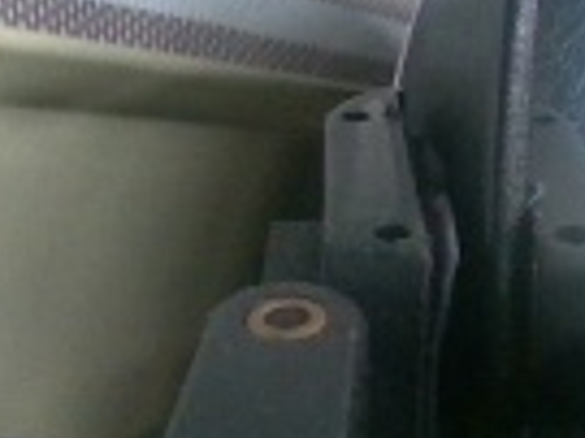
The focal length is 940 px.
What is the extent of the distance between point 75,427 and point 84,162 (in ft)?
0.13

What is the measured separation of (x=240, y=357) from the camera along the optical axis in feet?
0.23

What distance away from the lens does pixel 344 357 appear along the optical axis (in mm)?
71

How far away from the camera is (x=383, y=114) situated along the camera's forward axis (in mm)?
122

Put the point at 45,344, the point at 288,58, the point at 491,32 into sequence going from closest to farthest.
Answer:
the point at 491,32 → the point at 45,344 → the point at 288,58

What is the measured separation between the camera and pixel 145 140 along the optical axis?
155 millimetres

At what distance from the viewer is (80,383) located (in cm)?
13.9

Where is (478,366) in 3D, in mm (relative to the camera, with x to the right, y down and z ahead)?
(17, 13, 85)

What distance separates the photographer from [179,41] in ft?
0.56

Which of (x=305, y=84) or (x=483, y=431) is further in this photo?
(x=305, y=84)

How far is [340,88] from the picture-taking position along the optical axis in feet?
0.62

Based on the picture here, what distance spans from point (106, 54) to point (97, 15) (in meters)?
0.02

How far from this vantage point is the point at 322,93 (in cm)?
18.4

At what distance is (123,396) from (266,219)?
1.83 inches

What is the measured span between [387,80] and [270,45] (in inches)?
1.74

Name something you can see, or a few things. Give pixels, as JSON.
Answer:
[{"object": "plate", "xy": [539, 32]}]

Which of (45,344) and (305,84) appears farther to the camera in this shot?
(305,84)

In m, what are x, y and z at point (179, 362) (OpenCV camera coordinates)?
(-0.018, 0.023, 0.154)
